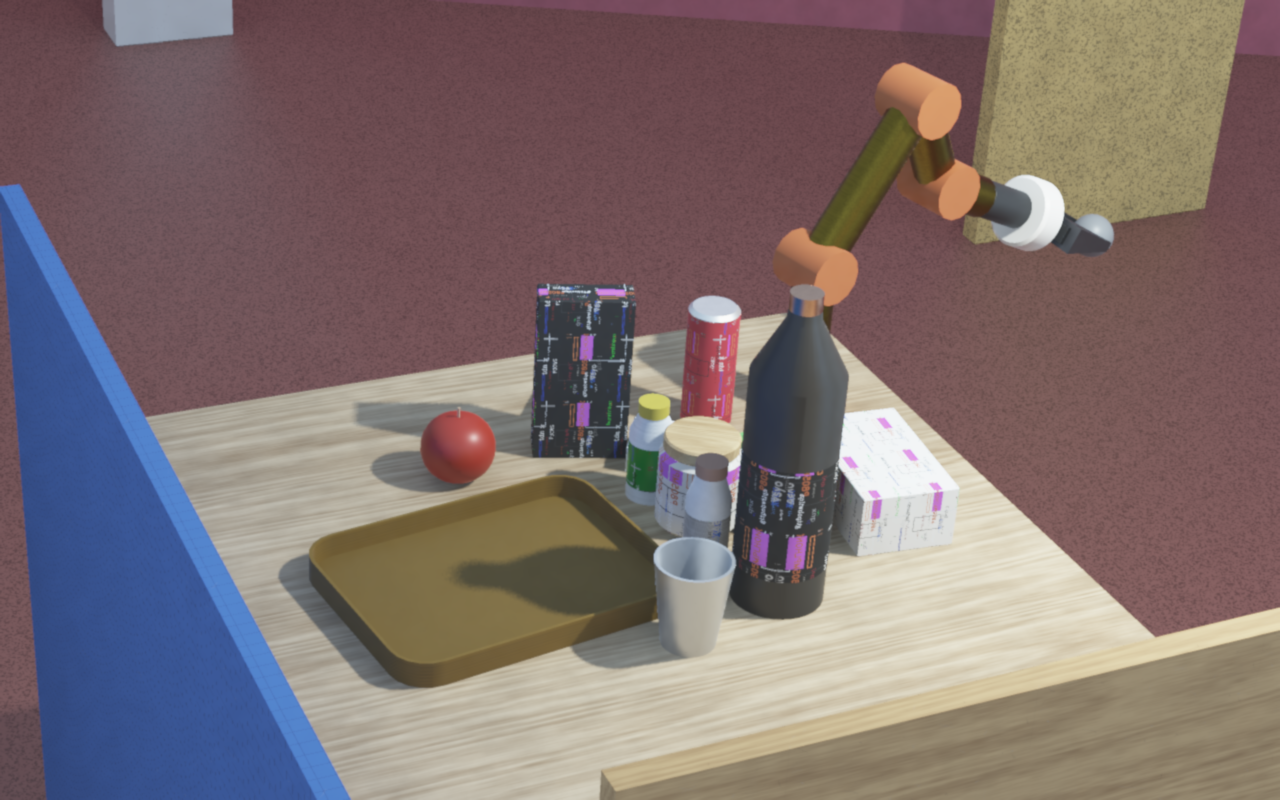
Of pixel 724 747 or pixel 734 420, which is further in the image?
pixel 734 420

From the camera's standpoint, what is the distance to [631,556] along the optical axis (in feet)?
7.371

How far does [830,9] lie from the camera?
223.69 inches

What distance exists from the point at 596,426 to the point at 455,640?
1.151 feet

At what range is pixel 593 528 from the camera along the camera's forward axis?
2.285m

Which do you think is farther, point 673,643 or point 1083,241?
point 1083,241

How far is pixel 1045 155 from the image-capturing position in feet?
15.278

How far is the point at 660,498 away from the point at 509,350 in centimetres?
194.6

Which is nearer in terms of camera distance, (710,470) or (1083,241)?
(710,470)

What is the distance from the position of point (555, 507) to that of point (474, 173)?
102.59 inches

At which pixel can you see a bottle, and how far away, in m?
(789, 465), 2.096 m

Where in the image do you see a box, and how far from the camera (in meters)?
(582, 370), 2.352 meters

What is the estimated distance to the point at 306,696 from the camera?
203.4cm

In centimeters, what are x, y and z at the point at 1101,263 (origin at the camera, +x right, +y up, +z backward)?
(89.6, 26.5, -465.4)

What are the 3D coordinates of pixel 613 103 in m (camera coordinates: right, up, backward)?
(-0.058, 0.644, -5.209)

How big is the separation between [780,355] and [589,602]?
0.299 metres

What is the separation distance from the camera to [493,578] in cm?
220.1

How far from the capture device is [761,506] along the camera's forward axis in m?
2.125

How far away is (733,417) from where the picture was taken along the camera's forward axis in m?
2.493
